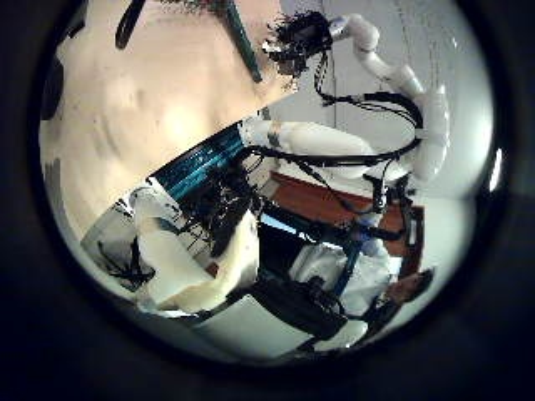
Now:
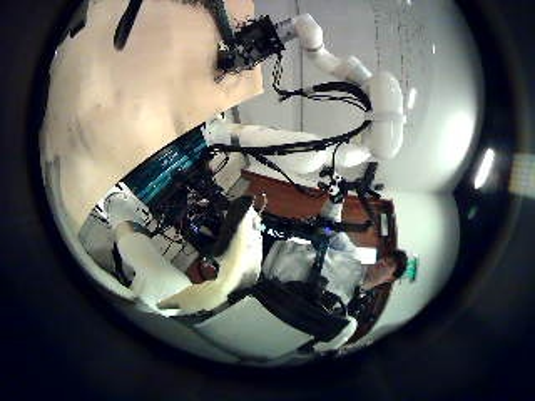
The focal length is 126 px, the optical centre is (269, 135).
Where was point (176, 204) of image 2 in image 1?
[206, 202]
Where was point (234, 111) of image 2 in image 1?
[267, 109]
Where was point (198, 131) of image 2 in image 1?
[234, 129]
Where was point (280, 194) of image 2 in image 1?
[307, 196]
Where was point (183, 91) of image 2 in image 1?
[220, 87]
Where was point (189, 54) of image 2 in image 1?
[225, 51]
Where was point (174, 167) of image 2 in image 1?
[210, 164]
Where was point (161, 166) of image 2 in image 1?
[195, 162]
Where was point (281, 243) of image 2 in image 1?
[311, 247]
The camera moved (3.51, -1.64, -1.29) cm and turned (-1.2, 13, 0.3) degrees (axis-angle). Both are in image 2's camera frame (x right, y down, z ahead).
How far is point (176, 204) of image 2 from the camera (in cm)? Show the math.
In image 1: (206, 202)
Lens distortion: too large to triangulate
Depth ≈ 37.5 cm
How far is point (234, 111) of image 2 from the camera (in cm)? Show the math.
In image 1: (267, 109)
Lens distortion: small
With the camera's turn undone = (267, 109) rotated by (1.2, -13, -0.3) degrees = (238, 105)
Shift in y = 105 − 111 = -6 px, too small to triangulate
Depth ≈ 155.0 cm
